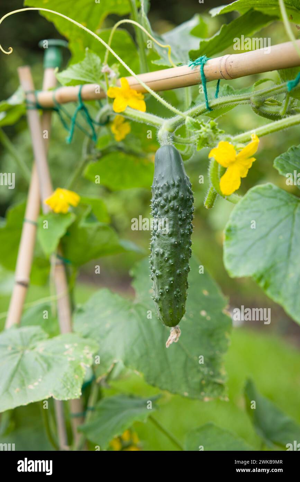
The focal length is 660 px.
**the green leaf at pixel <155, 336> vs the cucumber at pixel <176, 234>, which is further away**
The green leaf is further.

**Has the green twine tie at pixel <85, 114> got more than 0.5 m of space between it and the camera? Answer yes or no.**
yes

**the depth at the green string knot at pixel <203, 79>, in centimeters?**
Its depth is about 52.5 cm.

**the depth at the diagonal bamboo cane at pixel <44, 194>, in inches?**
It's 28.5 in away.

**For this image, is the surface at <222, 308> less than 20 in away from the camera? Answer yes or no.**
no

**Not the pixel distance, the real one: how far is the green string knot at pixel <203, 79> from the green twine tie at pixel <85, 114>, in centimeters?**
Somewhere around 19.6 cm.

